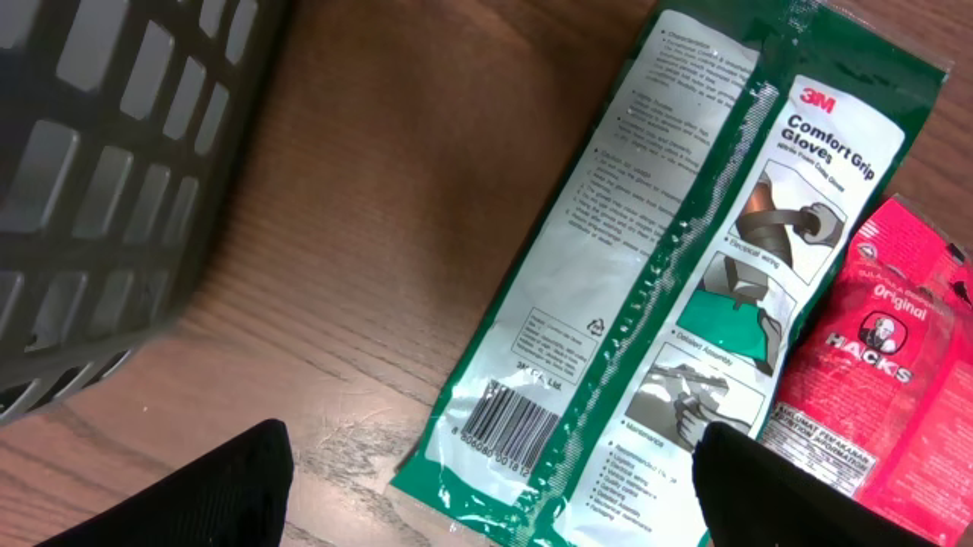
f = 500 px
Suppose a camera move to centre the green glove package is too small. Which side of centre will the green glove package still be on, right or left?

right

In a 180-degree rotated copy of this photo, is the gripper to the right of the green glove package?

yes

